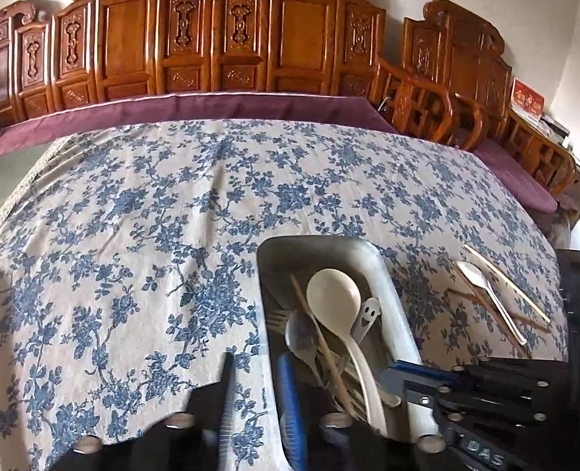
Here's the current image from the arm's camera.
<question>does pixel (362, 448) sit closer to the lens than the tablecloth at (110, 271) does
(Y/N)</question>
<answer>Y</answer>
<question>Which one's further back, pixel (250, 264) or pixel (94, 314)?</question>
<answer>pixel (250, 264)</answer>
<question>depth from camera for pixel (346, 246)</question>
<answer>308 mm</answer>
